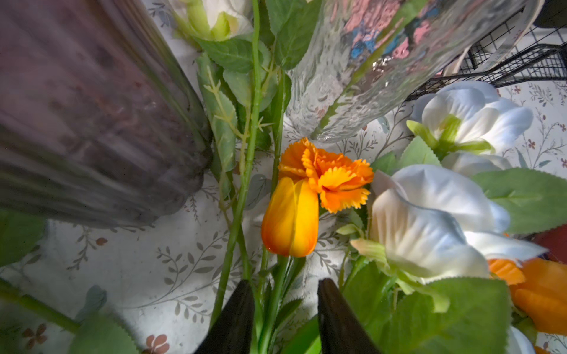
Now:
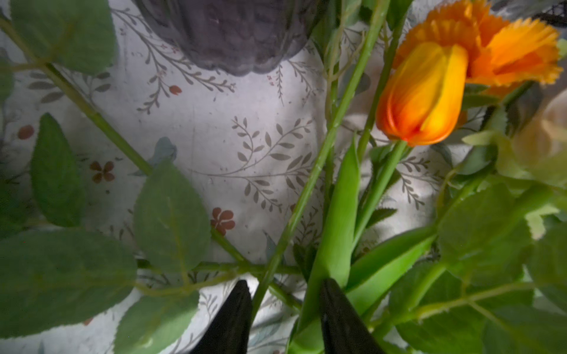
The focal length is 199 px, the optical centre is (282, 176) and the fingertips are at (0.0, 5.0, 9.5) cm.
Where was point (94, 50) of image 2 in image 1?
[21, 235]
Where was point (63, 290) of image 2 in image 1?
out of view
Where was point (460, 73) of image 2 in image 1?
[310, 203]
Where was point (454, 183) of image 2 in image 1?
[352, 256]
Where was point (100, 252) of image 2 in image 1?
out of view
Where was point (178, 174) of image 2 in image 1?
[105, 321]
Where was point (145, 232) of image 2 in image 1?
out of view
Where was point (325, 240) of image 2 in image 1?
out of view
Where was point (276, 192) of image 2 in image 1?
[205, 302]
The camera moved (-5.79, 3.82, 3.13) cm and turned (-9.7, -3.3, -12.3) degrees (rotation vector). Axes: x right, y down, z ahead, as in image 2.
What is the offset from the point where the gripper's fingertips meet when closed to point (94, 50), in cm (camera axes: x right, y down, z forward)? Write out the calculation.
Match in image 1: (21, 235)
Lens distortion: small, but non-square pixels can throw off triangulation
Depth by eye ~ 10.0 cm
Right of the camera ~ -9.5 cm
Down from the camera ~ -6.0 cm
Offset = (right, down, depth) - fingertips = (-9.5, -6.0, 10.0) - (0.0, 5.0, 9.5) = (-9.5, -11.0, 0.5) cm
Between the fingers? no
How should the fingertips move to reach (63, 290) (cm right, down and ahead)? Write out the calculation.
Match in image 1: out of view, so can't triangulate
Depth by eye ~ 7.9 cm
Right of the camera ~ -8.8 cm
Down from the camera ~ 4.2 cm
Offset = (right, down, depth) - fingertips = (-8.8, 4.2, 7.9) - (0.0, 5.0, 9.5) = (-8.8, -0.8, -1.6) cm
Between the fingers? no
